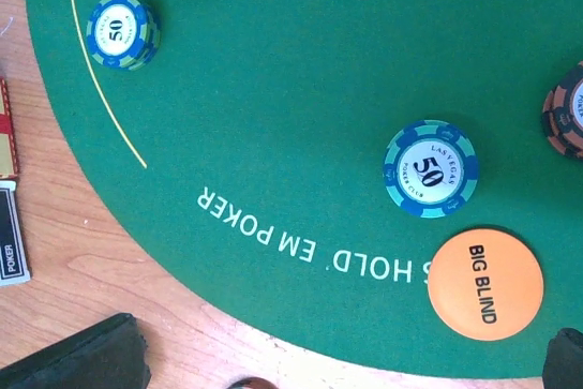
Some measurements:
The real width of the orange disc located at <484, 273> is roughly 48 millimeters.
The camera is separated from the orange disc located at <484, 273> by 183 millimeters.
